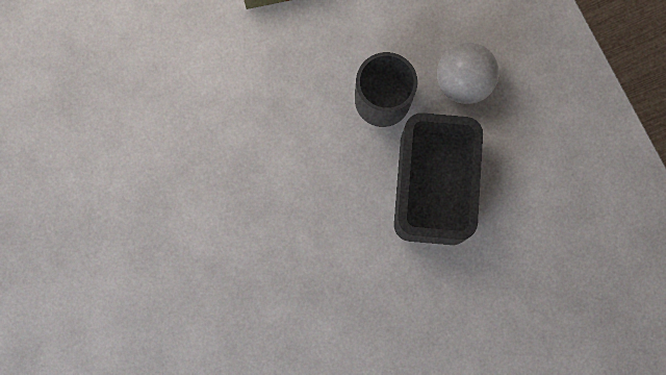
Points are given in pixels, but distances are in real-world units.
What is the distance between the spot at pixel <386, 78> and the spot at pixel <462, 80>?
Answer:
9.4cm
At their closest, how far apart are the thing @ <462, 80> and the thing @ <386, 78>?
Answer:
2.8cm
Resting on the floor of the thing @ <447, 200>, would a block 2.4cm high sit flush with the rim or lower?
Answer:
yep
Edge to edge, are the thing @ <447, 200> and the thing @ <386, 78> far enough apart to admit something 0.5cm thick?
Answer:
yep
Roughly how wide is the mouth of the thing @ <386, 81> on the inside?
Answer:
5.6cm
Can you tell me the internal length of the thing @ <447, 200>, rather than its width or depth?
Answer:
11.2cm
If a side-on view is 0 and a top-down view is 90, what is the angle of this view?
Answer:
80 degrees
